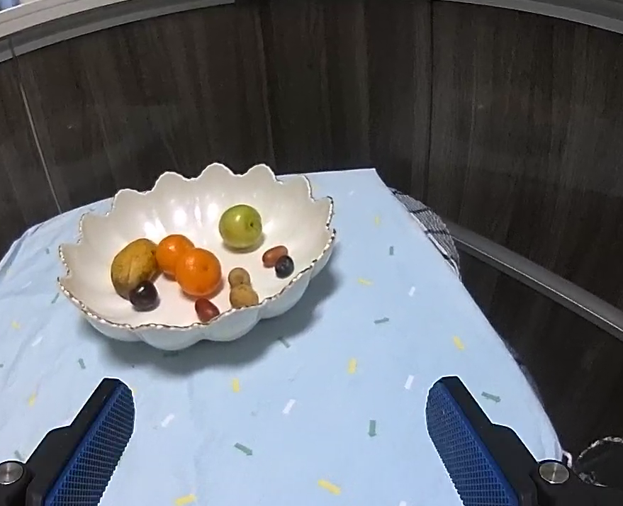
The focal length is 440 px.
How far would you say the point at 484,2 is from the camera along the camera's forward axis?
41.6cm

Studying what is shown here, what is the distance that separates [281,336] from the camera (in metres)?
0.385

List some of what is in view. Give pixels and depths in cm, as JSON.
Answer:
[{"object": "light blue cloth", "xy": [273, 448], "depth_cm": 29.1}, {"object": "green apple", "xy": [239, 225], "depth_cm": 46.7}, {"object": "brown pear", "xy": [133, 264], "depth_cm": 42.5}, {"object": "white scalloped bowl", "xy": [103, 229], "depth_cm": 46.4}, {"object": "dark plum", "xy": [144, 298], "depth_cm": 40.2}]

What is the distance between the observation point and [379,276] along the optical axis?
446 millimetres

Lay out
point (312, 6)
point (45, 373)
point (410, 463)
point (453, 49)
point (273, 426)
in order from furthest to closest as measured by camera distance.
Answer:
point (312, 6), point (453, 49), point (45, 373), point (273, 426), point (410, 463)

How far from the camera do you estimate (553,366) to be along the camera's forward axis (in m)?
0.548

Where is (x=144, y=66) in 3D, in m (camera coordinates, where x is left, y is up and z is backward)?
(0.272, 0.313, -0.642)

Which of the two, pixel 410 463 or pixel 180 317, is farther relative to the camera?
pixel 180 317

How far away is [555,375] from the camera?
1.801 ft

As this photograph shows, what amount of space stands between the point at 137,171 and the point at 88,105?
15.3cm

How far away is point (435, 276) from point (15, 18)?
65.1 cm

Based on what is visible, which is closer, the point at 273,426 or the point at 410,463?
the point at 410,463

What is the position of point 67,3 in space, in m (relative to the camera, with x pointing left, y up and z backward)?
(0.350, 0.372, -0.493)

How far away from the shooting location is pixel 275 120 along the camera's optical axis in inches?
33.31

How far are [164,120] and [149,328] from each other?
516mm

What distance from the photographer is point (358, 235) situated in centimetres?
50.8

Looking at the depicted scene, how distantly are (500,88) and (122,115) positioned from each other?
0.573 m

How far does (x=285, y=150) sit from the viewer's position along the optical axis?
33.96 inches
